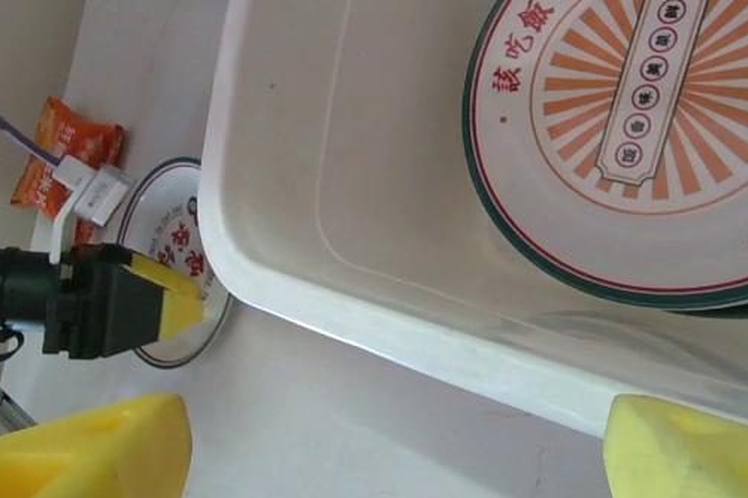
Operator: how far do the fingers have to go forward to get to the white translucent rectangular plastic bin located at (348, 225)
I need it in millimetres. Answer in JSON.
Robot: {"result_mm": 156}
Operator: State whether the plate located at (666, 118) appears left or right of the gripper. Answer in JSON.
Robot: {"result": "right"}
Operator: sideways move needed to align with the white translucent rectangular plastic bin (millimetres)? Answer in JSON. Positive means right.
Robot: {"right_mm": -21}
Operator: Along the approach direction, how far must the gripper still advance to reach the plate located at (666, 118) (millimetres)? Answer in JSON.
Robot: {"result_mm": 169}
